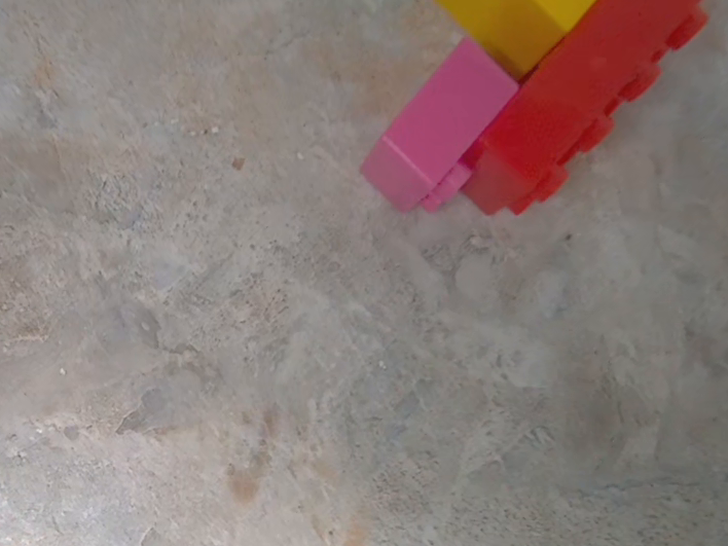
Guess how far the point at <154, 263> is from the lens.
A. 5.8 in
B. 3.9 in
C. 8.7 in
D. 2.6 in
C
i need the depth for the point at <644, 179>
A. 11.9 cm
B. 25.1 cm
B
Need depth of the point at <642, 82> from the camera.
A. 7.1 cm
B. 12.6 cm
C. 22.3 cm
C
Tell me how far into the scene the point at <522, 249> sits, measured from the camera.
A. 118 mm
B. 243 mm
B
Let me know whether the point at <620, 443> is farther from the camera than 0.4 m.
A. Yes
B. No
B
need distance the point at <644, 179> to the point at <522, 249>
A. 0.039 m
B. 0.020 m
A
